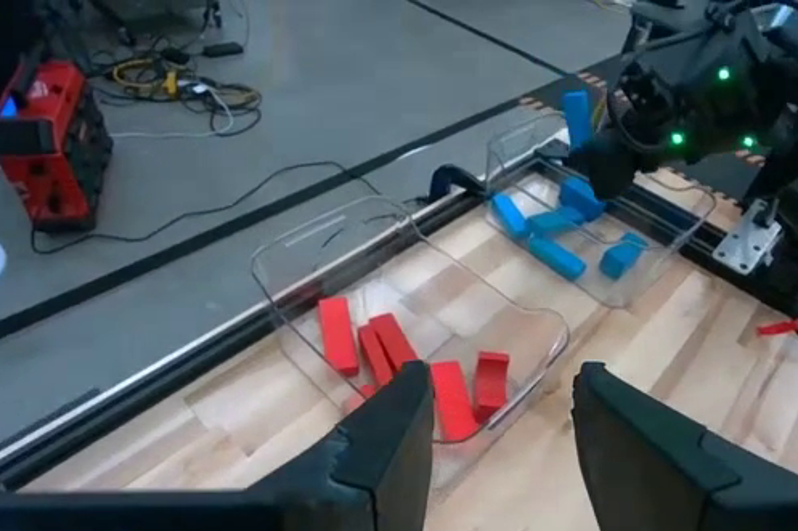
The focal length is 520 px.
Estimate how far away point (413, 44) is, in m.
3.179
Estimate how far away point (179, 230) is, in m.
1.817
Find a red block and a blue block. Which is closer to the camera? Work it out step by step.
Red block: pixel (333, 307), depth: about 53.5 cm
Blue block: pixel (551, 254), depth: about 64.0 cm
Comparison: 53.5 < 64.0
Closer to the camera: red block
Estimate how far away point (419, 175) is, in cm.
222.6
